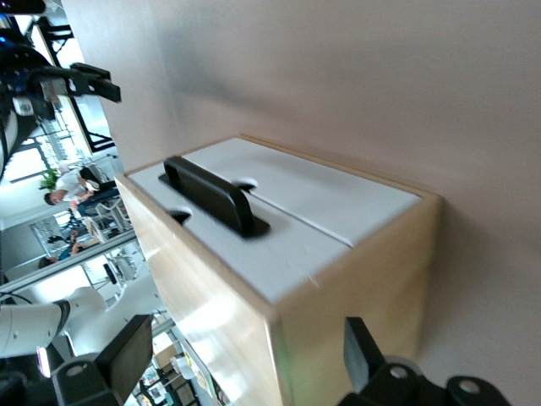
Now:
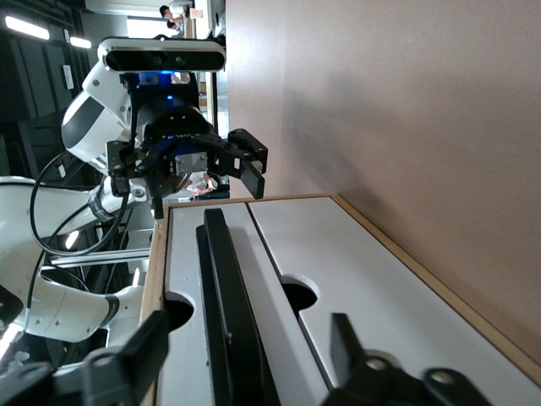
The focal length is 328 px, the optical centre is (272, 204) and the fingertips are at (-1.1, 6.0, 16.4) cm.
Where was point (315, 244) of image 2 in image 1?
[241, 162]
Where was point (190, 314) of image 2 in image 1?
[189, 217]
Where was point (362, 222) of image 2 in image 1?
[265, 145]
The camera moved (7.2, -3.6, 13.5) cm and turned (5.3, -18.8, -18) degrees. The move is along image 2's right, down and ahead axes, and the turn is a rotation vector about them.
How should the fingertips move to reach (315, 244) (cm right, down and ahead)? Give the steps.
Match in image 1: (241, 162)
Lens distortion: small
Without the rotation = (241, 162) rotated by (-5.3, 18.8, 18) degrees = (358, 201)
Shift in x = 358 - 315 = 43 px
Pixels from centre = 358 - 272 = 86 px
Depth = (focal length * move right - pixels from centre * move ahead) / shift = (328 * 7.2 - 86 * 13.5) / 43 = (2361.6 - 1161) / 43 = 1200.6 / 43 = 27.9 cm
Right of the camera = (x - centre x) * depth / focal length = (315 - 272) * 27.9 / 328 = 3.7 cm
Down from the camera = (y - centre y) * depth / focal length = (244 - 204) * 27.9 / 328 = 3.4 cm
Offset = (right, down, depth) - fingertips = (3.7, 3.4, 27.9) - (-1.1, 6.0, 16.4) = (4.8, -2.6, 11.5) cm
Between the fingers? no
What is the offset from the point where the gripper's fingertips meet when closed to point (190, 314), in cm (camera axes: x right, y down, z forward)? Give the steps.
Match in image 1: (189, 217)
Lens distortion: small
Without the rotation = (189, 217) rotated by (-5.3, 18.8, 18) degrees = (292, 237)
Shift in x = 292 - 190 = 102 px
Pixels from centre = 292 - 272 = 20 px
Depth = (focal length * move right - pixels from centre * move ahead) / shift = (328 * 7.2 - 20 * 13.5) / 102 = (2361.6 - 270) / 102 = 2091.6 / 102 = 20.5 cm
Right of the camera = (x - centre x) * depth / focal length = (190 - 272) * 20.5 / 328 = -5.1 cm
Down from the camera = (y - centre y) * depth / focal length = (314 - 204) * 20.5 / 328 = 6.9 cm
Offset = (right, down, depth) - fingertips = (-5.1, 6.9, 20.5) - (-1.1, 6.0, 16.4) = (-4.0, 0.9, 4.1) cm
Between the fingers? no
